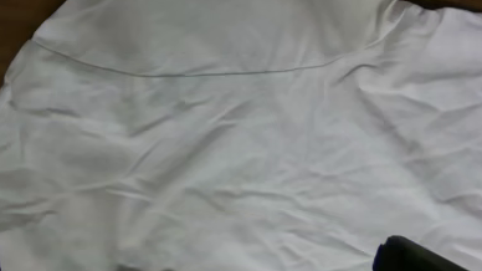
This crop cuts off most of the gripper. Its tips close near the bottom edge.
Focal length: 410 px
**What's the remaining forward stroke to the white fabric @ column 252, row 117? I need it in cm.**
15 centimeters

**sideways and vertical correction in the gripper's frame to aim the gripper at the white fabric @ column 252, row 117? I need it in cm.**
4 centimeters right; 4 centimeters down

